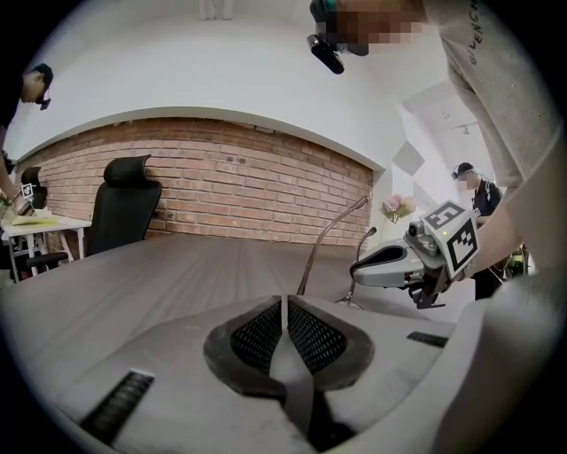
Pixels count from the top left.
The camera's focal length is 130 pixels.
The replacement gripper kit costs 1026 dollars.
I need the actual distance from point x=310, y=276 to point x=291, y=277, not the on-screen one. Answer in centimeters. 5.4
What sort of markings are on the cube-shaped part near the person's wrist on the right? Black-and-white square marker patterns
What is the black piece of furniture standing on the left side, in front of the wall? It is a black office chair with a headrest.
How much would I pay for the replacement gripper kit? 1026 dollars
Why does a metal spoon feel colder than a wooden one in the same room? Metal conducts heat away from your hand faster than wood does.
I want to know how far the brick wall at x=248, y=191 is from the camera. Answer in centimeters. 74.1
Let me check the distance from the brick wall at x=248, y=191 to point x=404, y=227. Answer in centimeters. 126.1
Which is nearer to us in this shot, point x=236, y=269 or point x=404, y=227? point x=236, y=269
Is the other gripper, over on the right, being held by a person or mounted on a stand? Person
